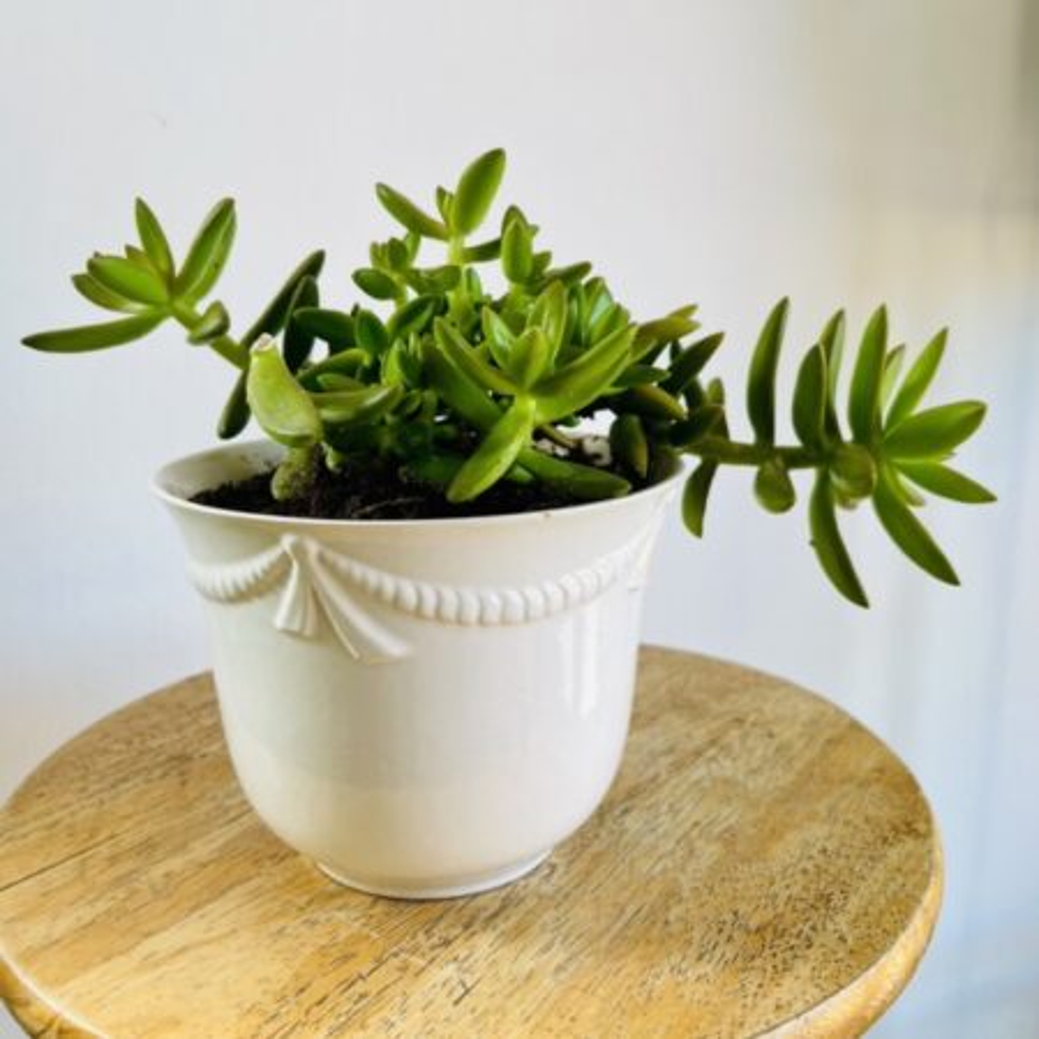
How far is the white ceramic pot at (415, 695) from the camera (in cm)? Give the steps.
Edge pixels: (156, 486), (674, 486)
Physical size ≈ 19.8 cm
Size in the image = 674 - 156 = 518 px
Focal length ≈ 1020 px
Depth = focal length * physical size / size in the image = 1020 * 19.8 / 518 = 39.0 cm
